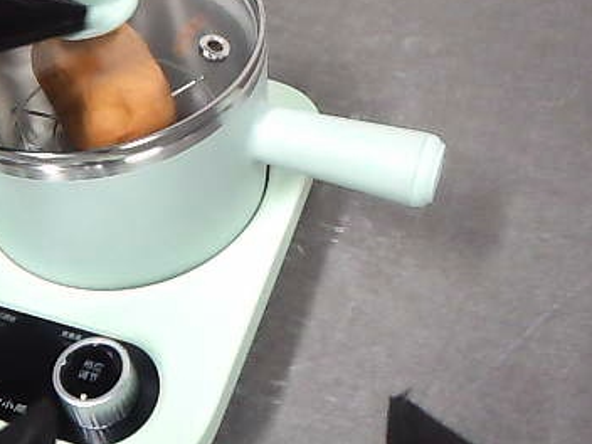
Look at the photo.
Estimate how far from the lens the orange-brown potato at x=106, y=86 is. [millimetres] The depth is 328 millimetres.
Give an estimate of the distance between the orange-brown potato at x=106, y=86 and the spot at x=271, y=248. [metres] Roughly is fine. Approximately 0.11 metres.
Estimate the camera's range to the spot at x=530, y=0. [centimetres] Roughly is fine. Roughly 59 centimetres from the viewpoint.
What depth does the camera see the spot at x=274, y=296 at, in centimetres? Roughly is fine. Its depth is about 42 centimetres.
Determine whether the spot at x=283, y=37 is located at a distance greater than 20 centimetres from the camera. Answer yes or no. Yes
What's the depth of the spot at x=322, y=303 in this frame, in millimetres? The spot at x=322, y=303 sits about 420 millimetres away.
